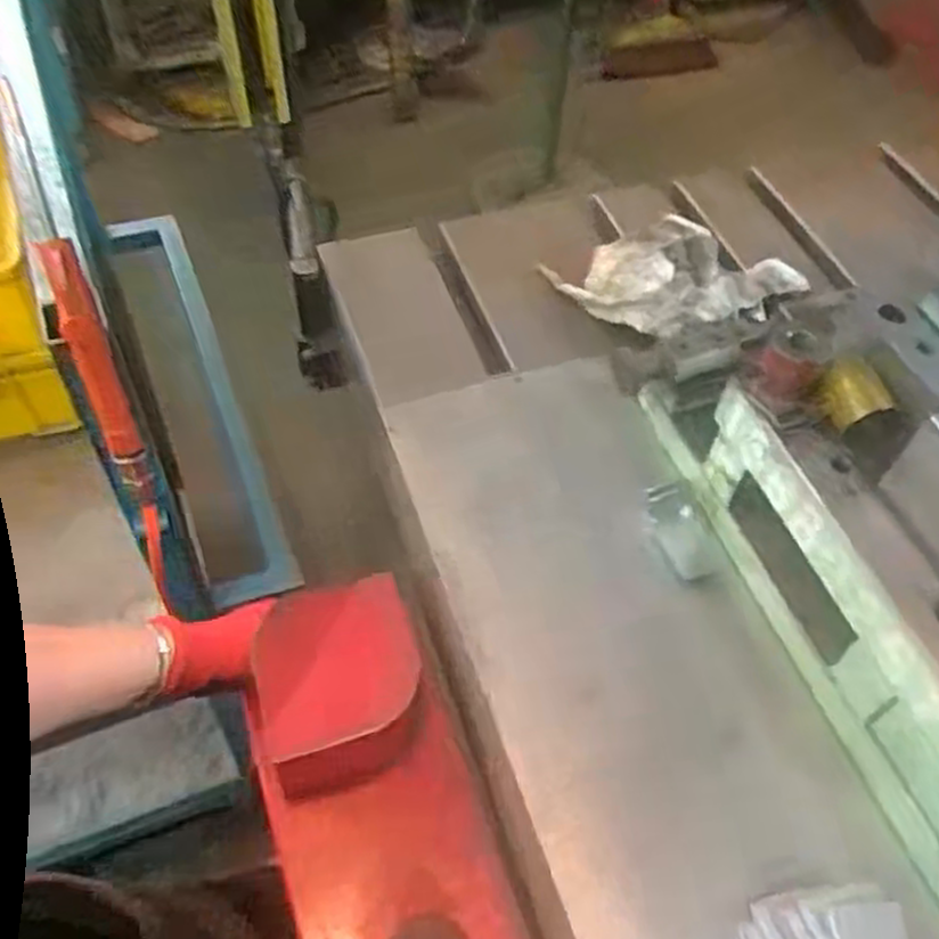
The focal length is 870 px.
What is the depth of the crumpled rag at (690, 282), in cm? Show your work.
Edge pixels: (538, 266), (809, 289)
Physical span ≈ 26.4 cm
Span in pixels = √((809 - 538)² + (289 - 266)²) = 272 px
Distance from the camera = focal length × physical span / span in pixels = 870 × 26.4 / 272 = 84.4 cm
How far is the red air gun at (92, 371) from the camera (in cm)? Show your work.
Edge pixels: (51, 239), (142, 505)
Physical span ≈ 17.8 cm
Span in pixels = √((142 - 51)² + (505 - 239)²) = 281 px
Distance from the camera = focal length × physical span / span in pixels = 870 × 17.8 / 281 = 55.1 cm
